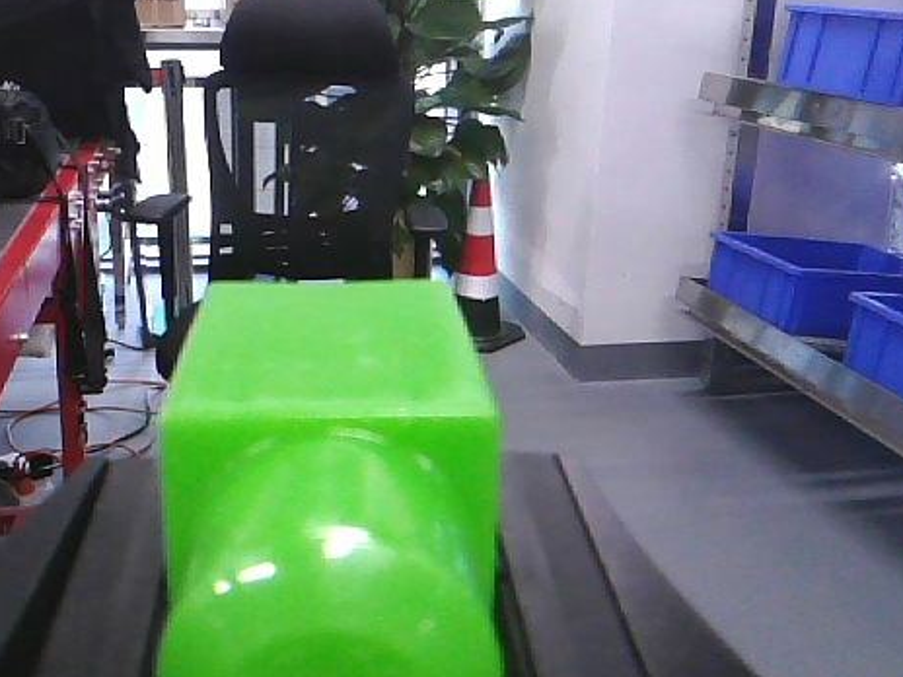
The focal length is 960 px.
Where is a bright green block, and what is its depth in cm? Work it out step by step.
Location: (327, 463)
Edges: (164, 517), (499, 517)
Size in the image = 499 - 164 = 335 px
Actual size ~ 3.0 cm
Depth = focal length * actual size / size in the image = 960 * 3.0 / 335 = 8.6 cm
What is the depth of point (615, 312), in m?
2.588
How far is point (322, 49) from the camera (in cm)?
209.7
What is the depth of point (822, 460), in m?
2.226
